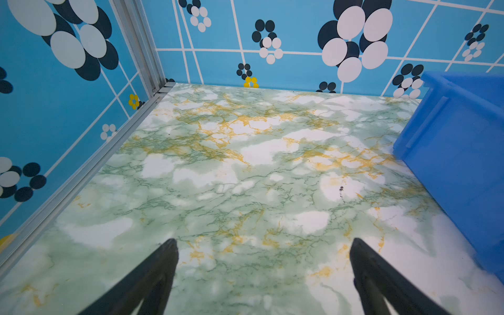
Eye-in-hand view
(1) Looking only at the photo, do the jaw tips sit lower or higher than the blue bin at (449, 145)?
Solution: lower
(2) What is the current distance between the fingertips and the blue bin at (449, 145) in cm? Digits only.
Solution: 25.3
